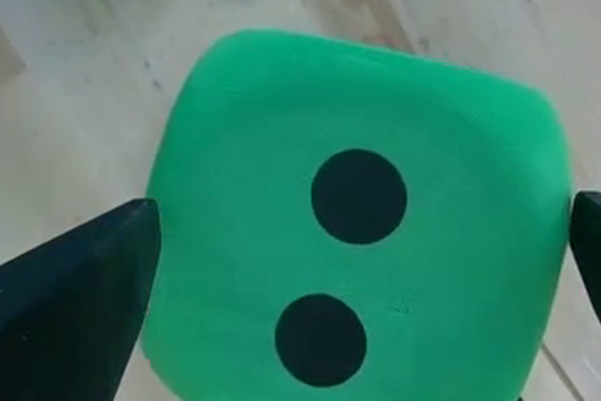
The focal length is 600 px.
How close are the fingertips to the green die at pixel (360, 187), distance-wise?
9 millimetres
